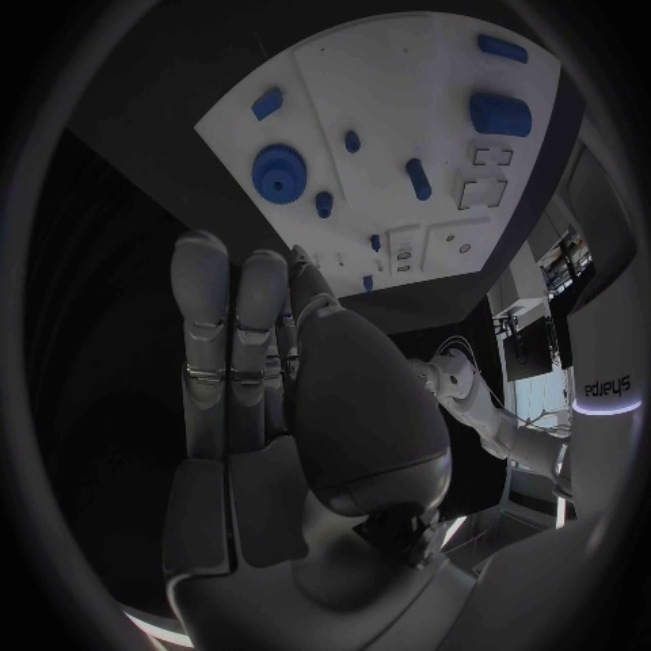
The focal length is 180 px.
* **sensor-to-point 418,243 distance (m):** 0.267
* **farther of point 233,191 and point 365,293:** point 365,293
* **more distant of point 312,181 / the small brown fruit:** Not in the image
* **shallower of the gear and point 258,236:** gear
